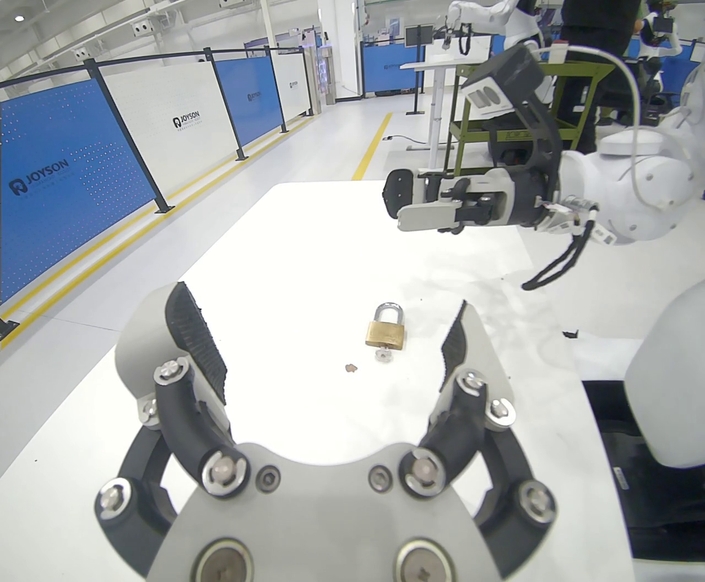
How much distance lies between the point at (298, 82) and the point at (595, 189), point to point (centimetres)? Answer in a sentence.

The real-world distance between the point at (298, 82) and the point at (595, 189) is approximately 547 centimeters.

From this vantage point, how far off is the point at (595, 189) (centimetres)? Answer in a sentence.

The image puts the point at (595, 189) at a depth of 22 centimeters.

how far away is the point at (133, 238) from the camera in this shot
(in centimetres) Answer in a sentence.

The camera is separated from the point at (133, 238) by 207 centimeters.

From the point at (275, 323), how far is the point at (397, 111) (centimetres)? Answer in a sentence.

A straight line from the point at (275, 323) to the point at (397, 111) would be 508 centimeters long.

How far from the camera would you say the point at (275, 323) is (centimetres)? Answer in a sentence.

The range from the camera to the point at (275, 323) is 37 centimeters.

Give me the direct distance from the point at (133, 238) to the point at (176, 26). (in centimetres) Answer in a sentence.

The vector from the point at (133, 238) to the point at (176, 26) has a length of 428 centimeters.

